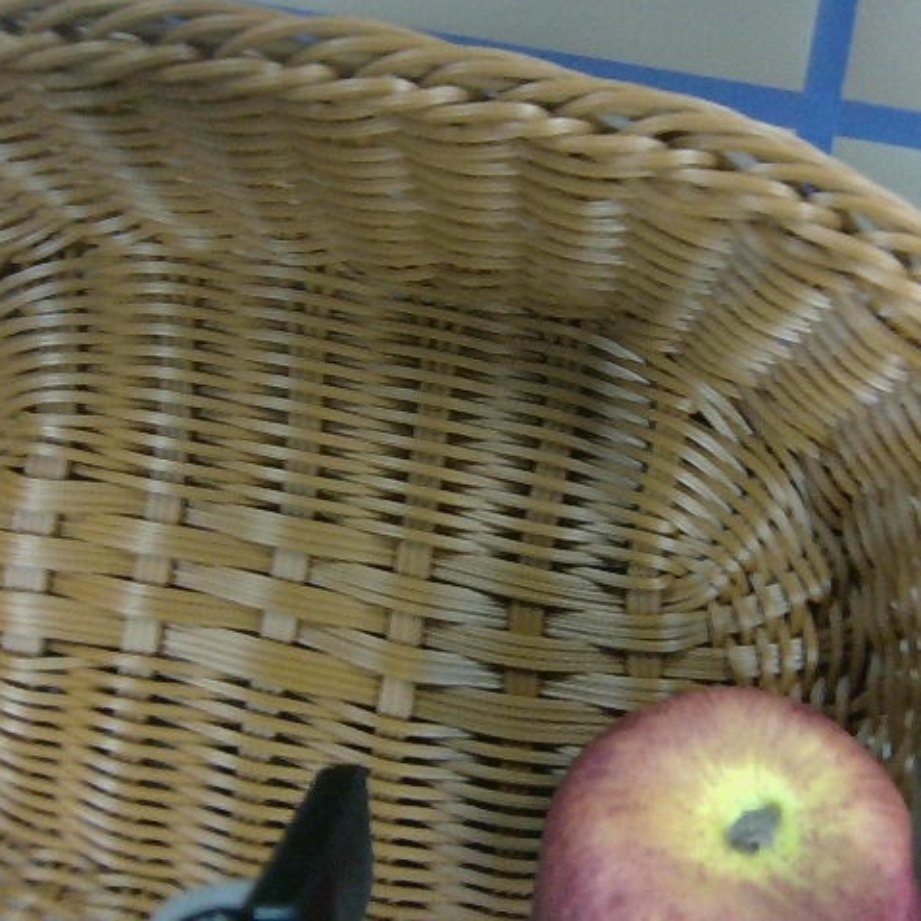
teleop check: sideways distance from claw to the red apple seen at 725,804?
0.8 in right

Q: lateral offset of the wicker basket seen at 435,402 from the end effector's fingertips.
1.8 in left

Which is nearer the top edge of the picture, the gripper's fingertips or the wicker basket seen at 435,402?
the wicker basket seen at 435,402

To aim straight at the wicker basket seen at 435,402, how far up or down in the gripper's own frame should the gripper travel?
2.5 in up

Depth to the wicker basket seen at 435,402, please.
9.0 in

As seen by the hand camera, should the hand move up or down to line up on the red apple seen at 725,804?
down

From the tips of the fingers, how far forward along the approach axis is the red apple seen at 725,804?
0.6 in

